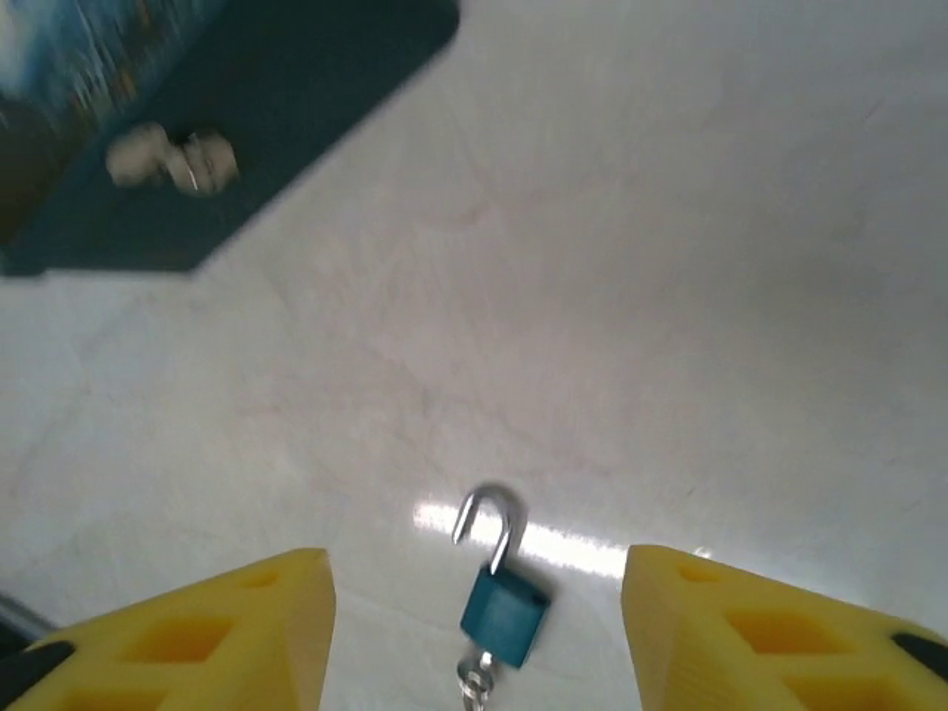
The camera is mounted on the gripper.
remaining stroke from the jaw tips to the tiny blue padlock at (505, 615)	59 millimeters.
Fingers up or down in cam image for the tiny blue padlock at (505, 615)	Down.
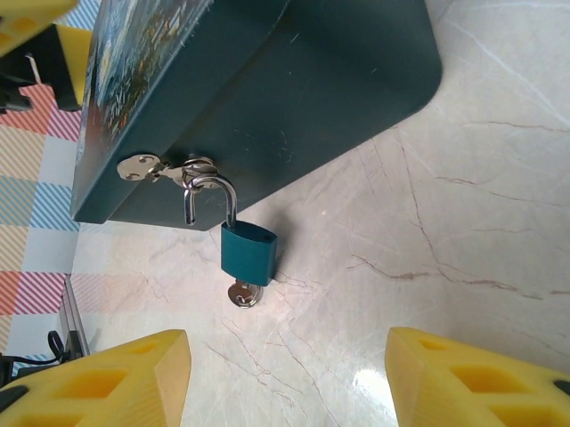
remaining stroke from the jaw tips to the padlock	55 millimeters.
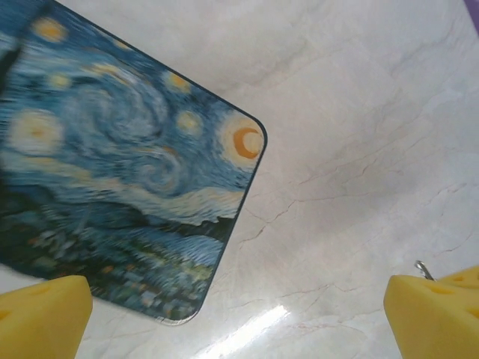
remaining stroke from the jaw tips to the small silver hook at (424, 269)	175 millimeters.
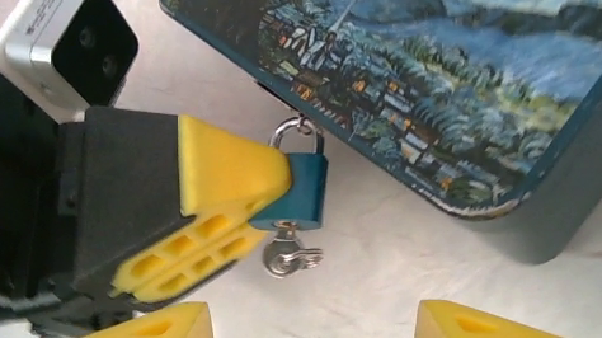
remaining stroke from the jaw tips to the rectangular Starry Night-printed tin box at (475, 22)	57 millimeters.
